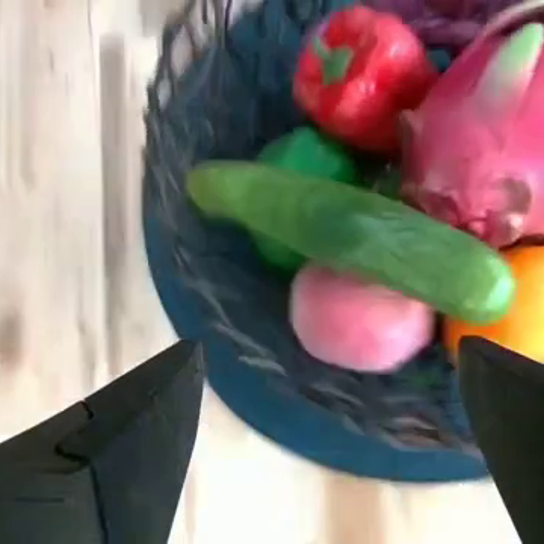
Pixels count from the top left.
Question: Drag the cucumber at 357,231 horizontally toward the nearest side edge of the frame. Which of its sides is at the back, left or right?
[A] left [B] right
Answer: A

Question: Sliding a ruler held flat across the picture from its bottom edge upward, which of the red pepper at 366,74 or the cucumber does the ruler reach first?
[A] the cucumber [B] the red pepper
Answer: A

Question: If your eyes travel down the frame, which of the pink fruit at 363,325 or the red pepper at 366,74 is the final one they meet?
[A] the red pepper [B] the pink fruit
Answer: B

